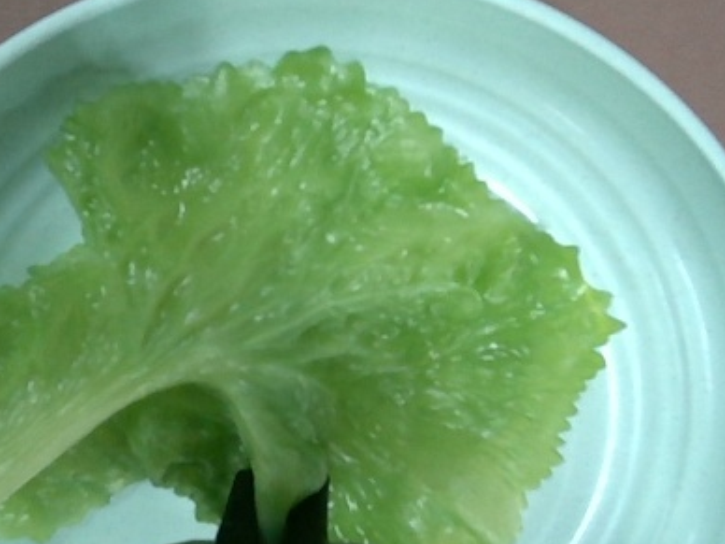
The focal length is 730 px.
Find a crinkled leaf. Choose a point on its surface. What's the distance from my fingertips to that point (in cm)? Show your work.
Where the fingertips would meet: at (280, 541), depth ≈ 16.4 cm
Crinkled leaf: at (281, 260), depth ≈ 13.3 cm
Ahead = object depth - fingertip depth = 13.3 - 16.4 = -3.1 cm
Right of the fingertips ≈ 0.2 cm
Down from the fingertips ≈ -6.4 cm
Straight-line distance = √(ahead² + right² + down²) = √((-3.1)² + 0.2² + (-6.4)²) = 7.1 cm
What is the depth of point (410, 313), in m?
0.137
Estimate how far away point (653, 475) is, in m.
0.160
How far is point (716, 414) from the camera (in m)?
0.153
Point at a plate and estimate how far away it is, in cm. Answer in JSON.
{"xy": [675, 240], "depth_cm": 14.5}
